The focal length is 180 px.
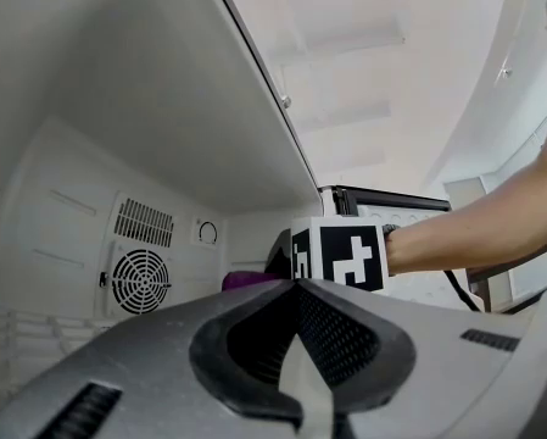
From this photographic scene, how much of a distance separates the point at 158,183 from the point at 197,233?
0.114m

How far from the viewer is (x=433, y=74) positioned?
1.314 meters

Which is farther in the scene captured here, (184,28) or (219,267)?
(219,267)

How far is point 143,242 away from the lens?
0.776 feet

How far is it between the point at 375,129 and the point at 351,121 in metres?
0.561

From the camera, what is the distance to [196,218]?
33.4cm

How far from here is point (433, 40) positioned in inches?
36.85

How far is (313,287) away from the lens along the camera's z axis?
10.5 centimetres

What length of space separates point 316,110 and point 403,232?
3312mm

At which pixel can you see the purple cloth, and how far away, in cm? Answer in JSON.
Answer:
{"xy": [247, 279], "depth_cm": 28.5}

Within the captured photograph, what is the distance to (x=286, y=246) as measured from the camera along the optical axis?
0.259 meters

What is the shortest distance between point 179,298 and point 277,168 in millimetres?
251

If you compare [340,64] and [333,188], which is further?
[340,64]

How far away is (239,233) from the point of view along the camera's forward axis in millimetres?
396

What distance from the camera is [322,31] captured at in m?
1.490

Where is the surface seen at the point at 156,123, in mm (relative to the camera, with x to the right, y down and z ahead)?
(-119, -89, 153)

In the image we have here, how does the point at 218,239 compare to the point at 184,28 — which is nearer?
the point at 184,28

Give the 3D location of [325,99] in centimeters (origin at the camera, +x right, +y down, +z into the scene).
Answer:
(84.6, -197.7, 254.9)
